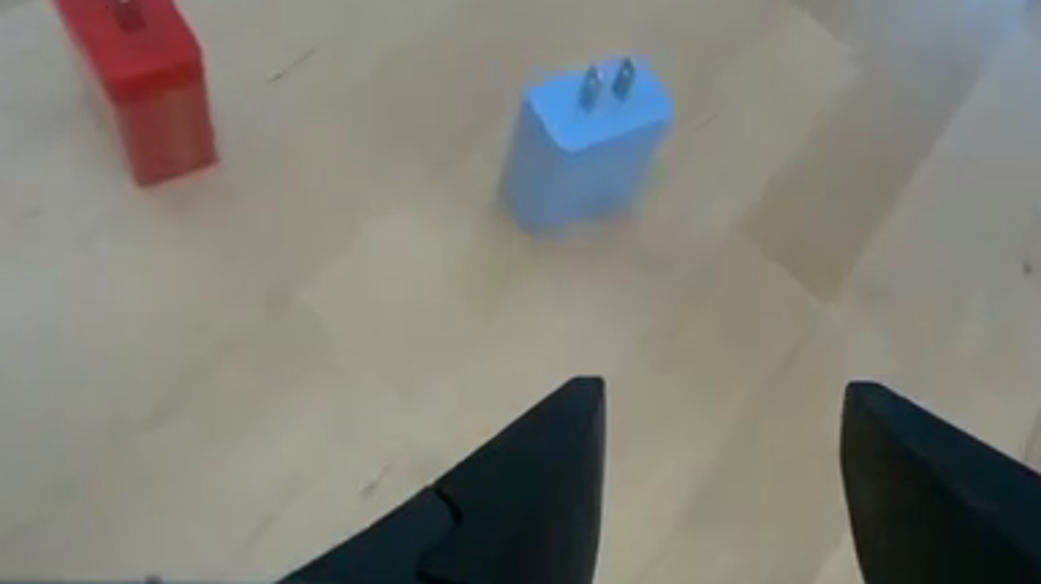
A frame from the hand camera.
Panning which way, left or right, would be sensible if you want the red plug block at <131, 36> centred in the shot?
Left.
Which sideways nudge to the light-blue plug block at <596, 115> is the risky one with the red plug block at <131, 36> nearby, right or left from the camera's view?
Left.
